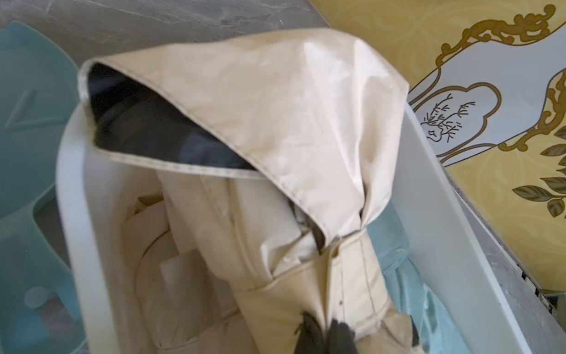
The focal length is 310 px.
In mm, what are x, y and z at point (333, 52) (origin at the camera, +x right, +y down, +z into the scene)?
(16, -35, 91)

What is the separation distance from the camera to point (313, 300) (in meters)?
0.081

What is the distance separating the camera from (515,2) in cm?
29.0

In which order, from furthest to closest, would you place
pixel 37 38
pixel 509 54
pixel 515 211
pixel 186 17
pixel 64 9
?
1. pixel 515 211
2. pixel 509 54
3. pixel 186 17
4. pixel 64 9
5. pixel 37 38

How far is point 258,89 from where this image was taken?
8.2 centimetres

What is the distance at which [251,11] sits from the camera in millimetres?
331

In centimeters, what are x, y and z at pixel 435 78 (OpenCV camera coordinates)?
(20.3, -12.2, 38.4)

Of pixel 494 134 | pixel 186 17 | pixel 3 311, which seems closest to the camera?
pixel 3 311

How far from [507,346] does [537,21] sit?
31.0 cm

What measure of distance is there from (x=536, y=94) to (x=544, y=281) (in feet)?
0.929

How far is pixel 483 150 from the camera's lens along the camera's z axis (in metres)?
0.390

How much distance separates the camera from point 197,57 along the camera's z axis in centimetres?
8.3

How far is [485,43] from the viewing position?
32.7 cm

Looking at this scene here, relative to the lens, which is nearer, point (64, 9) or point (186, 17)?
point (64, 9)

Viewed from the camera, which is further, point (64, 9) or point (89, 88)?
point (64, 9)

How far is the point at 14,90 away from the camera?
21.5 centimetres

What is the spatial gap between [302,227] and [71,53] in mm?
243

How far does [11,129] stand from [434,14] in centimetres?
40.5

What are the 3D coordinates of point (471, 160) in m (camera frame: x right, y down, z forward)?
(0.268, -0.022, 0.408)

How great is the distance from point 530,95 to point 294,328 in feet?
1.292

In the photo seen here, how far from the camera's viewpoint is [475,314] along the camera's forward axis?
16.0 centimetres

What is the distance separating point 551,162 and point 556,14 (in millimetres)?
165

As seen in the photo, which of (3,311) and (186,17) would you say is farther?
(186,17)
